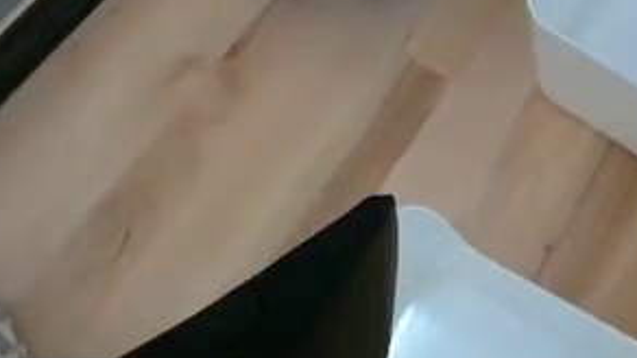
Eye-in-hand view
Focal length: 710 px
How far away from the viewer does the surface at (448, 110) sit? Tell me briefly.
404 millimetres or so.
please estimate depth for the surface at (1, 149)
Tell me briefly.
453 millimetres, roughly.
Depth to the surface at (131, 337), please. Tell me briefly.
396 millimetres or so.
Work out how far the surface at (635, 306) is from the surface at (293, 219). Tell me briefly.
Roughly 187 millimetres.
What distance is the surface at (502, 62) from the camera at? Tell me briefly.
About 408 millimetres from the camera.
distance from camera to the surface at (515, 324)? Tell me briefly.
I'd say 354 millimetres.
Length of the straight line joining the surface at (1, 149) and the surface at (448, 110)? Tell me briefly.
261 millimetres
Would you say the surface at (635, 306) or the surface at (293, 219) is farther from the camera? Tell me briefly.
The surface at (293, 219) is farther.
